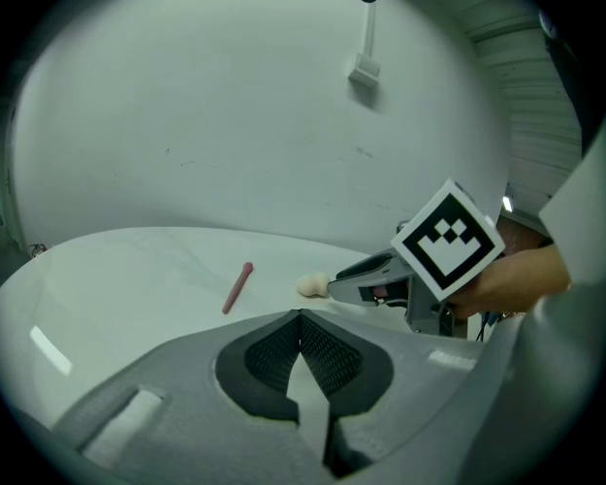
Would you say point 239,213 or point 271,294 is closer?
point 271,294

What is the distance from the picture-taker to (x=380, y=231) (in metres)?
0.532

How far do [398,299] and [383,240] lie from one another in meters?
0.483

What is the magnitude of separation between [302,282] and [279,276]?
2.36 inches

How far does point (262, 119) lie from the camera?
319 mm

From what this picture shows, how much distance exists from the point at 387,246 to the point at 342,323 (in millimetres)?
586

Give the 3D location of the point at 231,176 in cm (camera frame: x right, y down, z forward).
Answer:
(-20.3, -18.8, 36.8)

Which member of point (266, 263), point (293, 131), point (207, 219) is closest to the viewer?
point (266, 263)

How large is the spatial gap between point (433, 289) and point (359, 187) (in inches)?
16.95

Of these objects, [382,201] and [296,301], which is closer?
[296,301]

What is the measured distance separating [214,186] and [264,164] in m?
0.157

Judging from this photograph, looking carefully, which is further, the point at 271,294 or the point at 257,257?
the point at 257,257

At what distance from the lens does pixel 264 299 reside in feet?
0.736

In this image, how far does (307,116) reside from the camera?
1.099ft

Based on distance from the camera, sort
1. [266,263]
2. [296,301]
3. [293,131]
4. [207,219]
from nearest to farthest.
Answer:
[296,301] → [266,263] → [293,131] → [207,219]

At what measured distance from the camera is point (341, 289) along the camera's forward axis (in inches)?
7.16

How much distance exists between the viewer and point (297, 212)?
0.447 m

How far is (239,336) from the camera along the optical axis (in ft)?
0.221

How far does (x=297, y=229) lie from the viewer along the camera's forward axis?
1.538ft

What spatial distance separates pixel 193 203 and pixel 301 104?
425 millimetres

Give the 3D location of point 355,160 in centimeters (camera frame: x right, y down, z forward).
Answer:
(16.5, -25.7, 40.8)

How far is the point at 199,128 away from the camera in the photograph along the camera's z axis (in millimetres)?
292

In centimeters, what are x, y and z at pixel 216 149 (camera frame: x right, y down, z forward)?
(-23.9, -25.6, 33.0)
